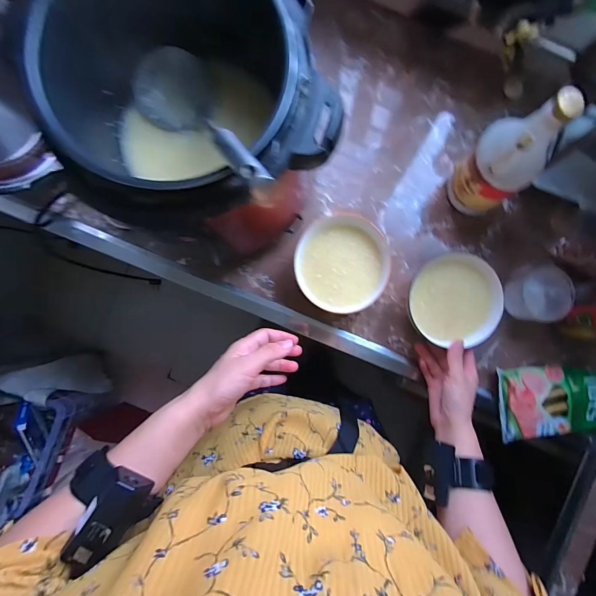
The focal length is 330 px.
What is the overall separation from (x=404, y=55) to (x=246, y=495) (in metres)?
0.680

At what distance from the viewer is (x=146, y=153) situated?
1.525 feet

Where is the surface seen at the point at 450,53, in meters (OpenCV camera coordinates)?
(0.256, -0.398, 0.565)

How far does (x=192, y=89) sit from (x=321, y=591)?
0.539 m

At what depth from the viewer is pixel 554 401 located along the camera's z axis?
1.571 ft

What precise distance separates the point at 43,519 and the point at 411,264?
53.2 cm

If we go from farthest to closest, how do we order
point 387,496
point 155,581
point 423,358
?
1. point 423,358
2. point 387,496
3. point 155,581

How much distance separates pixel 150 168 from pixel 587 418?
74.7 cm

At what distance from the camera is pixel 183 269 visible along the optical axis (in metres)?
0.574

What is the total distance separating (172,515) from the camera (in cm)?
24.0

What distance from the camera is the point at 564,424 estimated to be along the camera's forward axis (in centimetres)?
47.6

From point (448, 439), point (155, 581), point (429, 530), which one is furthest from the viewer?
point (448, 439)

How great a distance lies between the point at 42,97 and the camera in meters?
0.335

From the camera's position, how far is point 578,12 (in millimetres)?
429

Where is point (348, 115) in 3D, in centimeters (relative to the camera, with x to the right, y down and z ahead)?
(8.7, -29.0, 56.3)

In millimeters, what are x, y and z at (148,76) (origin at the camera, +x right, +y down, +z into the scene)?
(-178, -267, 451)

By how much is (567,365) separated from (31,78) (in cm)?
77.0

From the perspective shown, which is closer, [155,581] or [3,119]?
[155,581]

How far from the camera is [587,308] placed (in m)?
0.456

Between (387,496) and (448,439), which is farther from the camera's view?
(448,439)

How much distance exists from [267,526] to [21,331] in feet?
4.109

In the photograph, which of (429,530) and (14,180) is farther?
(14,180)

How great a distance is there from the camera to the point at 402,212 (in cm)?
54.9
